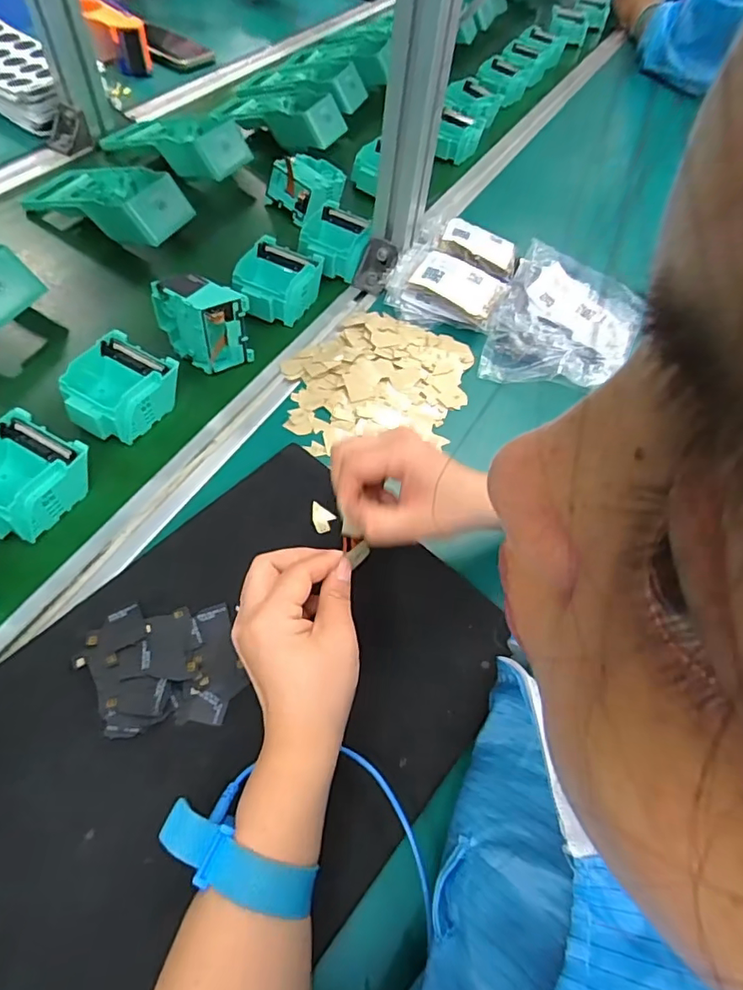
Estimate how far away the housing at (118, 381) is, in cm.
45.0
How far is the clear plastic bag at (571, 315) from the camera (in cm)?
55.3
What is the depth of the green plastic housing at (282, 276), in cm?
54.7
